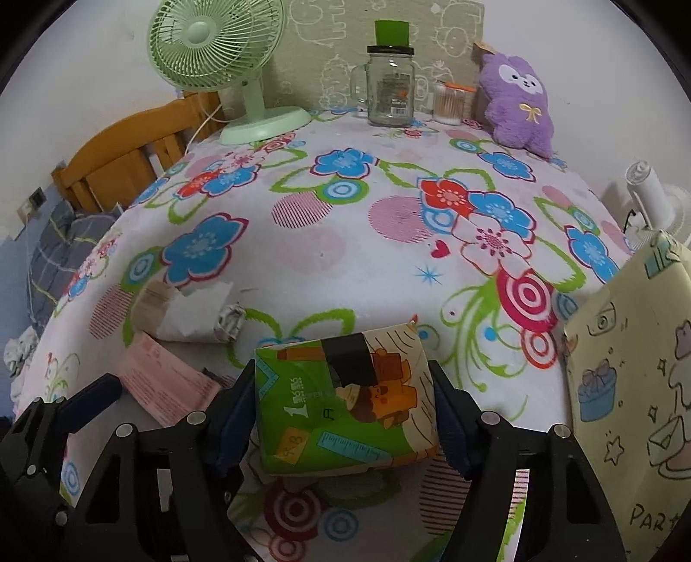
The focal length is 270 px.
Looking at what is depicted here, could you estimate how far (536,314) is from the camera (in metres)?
0.142

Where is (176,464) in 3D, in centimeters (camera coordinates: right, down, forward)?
(-4.5, 4.6, 5.1)

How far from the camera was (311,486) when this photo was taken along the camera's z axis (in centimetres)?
9.7

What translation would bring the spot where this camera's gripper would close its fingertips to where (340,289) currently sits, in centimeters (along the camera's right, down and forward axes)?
(-0.3, -4.1, 3.4)

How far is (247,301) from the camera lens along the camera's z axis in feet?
0.534

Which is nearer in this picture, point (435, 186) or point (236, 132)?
point (435, 186)

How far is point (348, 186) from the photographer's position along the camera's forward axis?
0.783 ft

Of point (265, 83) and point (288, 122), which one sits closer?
point (288, 122)

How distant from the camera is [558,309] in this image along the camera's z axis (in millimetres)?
141

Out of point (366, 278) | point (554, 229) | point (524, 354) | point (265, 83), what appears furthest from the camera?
point (265, 83)

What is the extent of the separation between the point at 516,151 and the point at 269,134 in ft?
1.302

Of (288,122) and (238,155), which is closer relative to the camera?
(238,155)

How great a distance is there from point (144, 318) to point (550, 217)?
0.368m

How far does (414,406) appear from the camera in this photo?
0.308ft

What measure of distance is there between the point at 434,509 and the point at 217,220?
269 millimetres

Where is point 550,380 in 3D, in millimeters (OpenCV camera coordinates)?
(120, 49, 114)

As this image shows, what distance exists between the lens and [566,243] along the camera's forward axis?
0.592 feet

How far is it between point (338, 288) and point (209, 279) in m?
0.096

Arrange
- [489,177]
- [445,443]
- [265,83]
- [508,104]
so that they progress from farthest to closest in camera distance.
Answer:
[265,83] → [508,104] → [489,177] → [445,443]

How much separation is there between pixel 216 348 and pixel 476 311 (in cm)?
15.7

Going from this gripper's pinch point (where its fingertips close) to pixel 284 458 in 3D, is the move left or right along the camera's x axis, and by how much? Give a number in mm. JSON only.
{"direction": "left", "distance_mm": 22}

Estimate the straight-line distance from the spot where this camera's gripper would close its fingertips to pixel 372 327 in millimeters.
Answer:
30

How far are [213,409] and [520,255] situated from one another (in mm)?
217

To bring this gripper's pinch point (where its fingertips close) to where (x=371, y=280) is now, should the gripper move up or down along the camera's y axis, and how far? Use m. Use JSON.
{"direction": "up", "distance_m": 0.047}

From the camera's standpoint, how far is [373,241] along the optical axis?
0.615ft

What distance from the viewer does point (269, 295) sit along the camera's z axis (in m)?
0.164

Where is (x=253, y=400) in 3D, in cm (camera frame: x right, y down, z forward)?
(-3.5, 4.0, 9.4)
